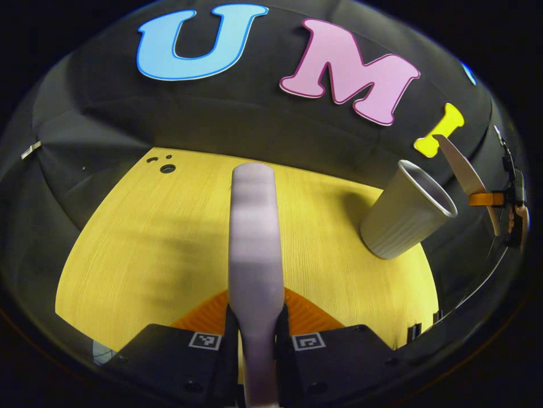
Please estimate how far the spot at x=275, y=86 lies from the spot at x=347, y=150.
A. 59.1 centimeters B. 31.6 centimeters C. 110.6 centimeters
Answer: B
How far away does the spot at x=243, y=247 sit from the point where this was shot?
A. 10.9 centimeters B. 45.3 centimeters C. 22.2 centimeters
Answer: A
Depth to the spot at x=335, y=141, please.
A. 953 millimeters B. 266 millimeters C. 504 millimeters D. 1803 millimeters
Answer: C
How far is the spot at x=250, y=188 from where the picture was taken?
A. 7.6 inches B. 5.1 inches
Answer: B
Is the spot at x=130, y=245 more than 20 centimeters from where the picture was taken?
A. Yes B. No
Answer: A
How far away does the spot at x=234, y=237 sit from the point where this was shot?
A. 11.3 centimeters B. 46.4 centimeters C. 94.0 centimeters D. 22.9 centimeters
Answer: A
